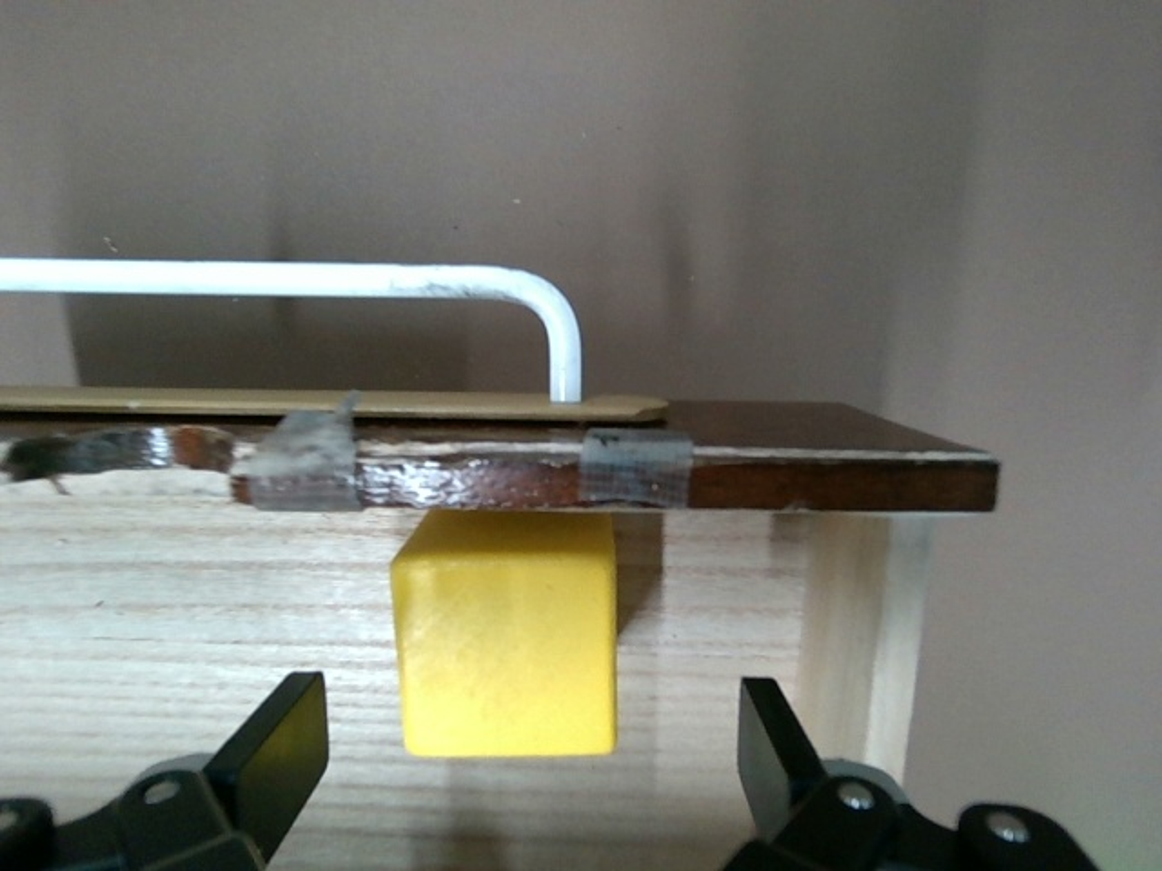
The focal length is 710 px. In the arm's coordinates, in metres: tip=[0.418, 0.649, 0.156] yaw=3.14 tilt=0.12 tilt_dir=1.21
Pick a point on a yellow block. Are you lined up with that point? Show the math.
Yellow block: at (505, 597)
Going straight down, the gripper lands at: (539, 690)
Offset right in the image ≈ -0.007 m
Offset up in the image ≈ 0.024 m
Image right, in the arm's axes = (cos(yaw), sin(yaw)) = (cos(3.14), sin(3.14)) = (-1.000, 0.002)
Image up, in the arm's axes = (-sin(yaw), cos(yaw)) = (-0.002, -1.000)
Move = offset right × image right + offset up × image up = -0.007 × (-1.000, 0.002) + 0.024 × (-0.002, -1.000) = (0.007, -0.024) m
New position = tip + move = (0.418, 0.649) + (0.007, -0.024) = (0.425, 0.625) m
Distance to move = √(0.007² + (-0.024)²) = 0.025 m
Lined up (within 0.02 m)? 0.025 ≥ 0.02, so no
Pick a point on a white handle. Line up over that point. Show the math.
White handle: at (22, 273)
Going straight down, the gripper lands at: (539, 690)
Offset right in the image ≈ -0.117 m
Offset up in the image ≈ 0.097 m
Image right, in the arm's axes = (cos(yaw), sin(yaw)) = (cos(3.14), sin(3.14)) = (-1.000, 0.002)
Image up, in the arm's axes = (-sin(yaw), cos(yaw)) = (-0.002, -1.000)
Move = offset right × image right + offset up × image up = -0.117 × (-1.000, 0.002) + 0.097 × (-0.002, -1.000) = (0.117, -0.097) m
New position = tip + move = (0.418, 0.649) + (0.117, -0.097) = (0.535, 0.552) m
Distance to move = √(0.117² + (-0.097)²) = 0.152 m
Lined up before the move (within 0.02 m)? 0.152 ≥ 0.02, so no
